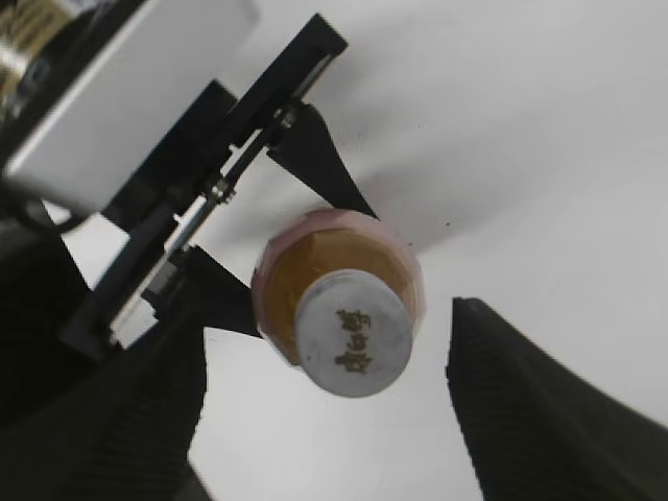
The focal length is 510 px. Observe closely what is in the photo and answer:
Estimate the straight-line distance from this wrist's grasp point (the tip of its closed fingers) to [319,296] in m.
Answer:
0.01

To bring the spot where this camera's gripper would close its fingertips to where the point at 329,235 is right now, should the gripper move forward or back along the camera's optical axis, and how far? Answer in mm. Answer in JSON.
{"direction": "forward", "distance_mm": 53}

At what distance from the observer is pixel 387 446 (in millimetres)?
356

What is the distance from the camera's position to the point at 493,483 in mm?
96

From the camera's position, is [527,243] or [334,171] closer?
[334,171]

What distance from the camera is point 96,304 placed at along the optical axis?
0.20 meters

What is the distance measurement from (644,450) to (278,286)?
0.12 meters

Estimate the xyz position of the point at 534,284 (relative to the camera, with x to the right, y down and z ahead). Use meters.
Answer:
(0.136, 0.036, 0.353)

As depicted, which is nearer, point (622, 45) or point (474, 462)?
point (474, 462)

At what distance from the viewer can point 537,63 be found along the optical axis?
343 mm

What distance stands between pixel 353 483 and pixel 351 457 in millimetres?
19

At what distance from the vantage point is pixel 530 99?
34.4cm

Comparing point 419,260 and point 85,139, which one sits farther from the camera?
point 419,260

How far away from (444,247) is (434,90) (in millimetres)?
106

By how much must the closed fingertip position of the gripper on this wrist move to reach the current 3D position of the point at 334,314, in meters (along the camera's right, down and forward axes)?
(0.001, -0.004, 0.008)

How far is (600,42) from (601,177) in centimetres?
9.0

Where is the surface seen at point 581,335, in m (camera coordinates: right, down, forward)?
(0.169, 0.072, 0.356)

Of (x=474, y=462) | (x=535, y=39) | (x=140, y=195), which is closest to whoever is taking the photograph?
(x=474, y=462)

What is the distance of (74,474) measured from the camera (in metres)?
0.06

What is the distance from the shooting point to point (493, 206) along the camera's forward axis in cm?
34.8

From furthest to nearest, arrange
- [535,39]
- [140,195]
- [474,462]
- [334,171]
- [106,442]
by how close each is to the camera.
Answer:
[535,39] > [334,171] > [140,195] > [474,462] > [106,442]

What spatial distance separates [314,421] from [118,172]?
0.27 m

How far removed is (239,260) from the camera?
0.34 meters

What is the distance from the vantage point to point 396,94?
34.0 cm

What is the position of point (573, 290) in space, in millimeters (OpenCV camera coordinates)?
(163, 41, 354)

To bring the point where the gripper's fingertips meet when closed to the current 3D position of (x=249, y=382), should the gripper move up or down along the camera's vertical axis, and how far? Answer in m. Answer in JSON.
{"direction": "down", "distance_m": 0.078}

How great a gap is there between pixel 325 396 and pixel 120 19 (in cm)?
28.8
